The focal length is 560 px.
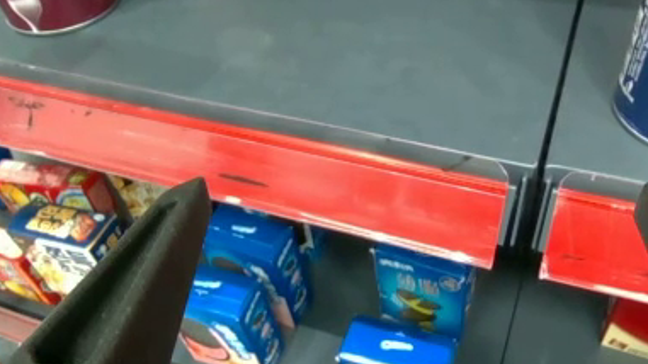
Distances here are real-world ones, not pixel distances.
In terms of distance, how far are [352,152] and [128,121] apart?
0.406 ft

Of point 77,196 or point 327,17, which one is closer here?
point 327,17

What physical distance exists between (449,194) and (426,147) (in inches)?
0.95

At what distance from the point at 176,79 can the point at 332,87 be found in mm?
85

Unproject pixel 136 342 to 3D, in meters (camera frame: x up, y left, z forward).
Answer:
(-0.025, 0.029, 0.088)

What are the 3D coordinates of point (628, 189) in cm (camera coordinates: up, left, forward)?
(-0.3, -12.2, 21.1)

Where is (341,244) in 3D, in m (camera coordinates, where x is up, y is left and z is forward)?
(-0.078, -0.023, 0.691)

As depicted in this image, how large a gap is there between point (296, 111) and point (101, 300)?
194 millimetres

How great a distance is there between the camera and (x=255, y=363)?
22.12 inches

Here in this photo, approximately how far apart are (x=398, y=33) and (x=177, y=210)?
230 mm

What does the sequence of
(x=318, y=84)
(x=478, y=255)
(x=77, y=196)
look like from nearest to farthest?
1. (x=478, y=255)
2. (x=318, y=84)
3. (x=77, y=196)

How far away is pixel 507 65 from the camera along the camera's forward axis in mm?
277

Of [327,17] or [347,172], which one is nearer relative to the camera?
[347,172]

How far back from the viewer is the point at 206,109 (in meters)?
0.290

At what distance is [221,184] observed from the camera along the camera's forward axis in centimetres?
29.5

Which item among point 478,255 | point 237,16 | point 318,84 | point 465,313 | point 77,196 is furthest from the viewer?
point 77,196

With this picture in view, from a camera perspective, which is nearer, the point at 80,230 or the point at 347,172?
the point at 347,172

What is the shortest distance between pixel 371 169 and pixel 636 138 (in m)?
0.117

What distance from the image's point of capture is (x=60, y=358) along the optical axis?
8.2 centimetres

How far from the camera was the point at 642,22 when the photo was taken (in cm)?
20.8

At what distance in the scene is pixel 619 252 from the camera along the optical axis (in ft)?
0.699

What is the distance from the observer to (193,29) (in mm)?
342

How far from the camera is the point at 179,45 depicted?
332 millimetres
